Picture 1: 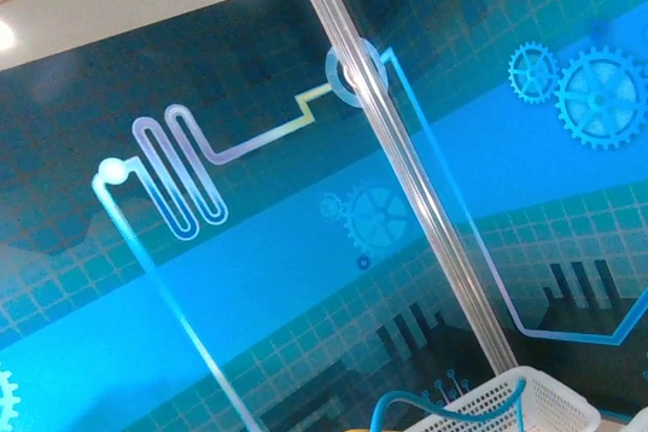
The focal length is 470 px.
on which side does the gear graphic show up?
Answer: right
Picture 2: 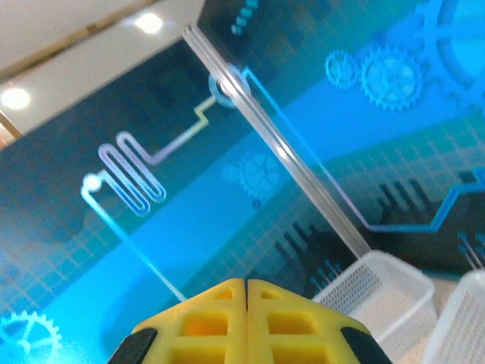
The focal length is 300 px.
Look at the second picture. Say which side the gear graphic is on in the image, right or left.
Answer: right
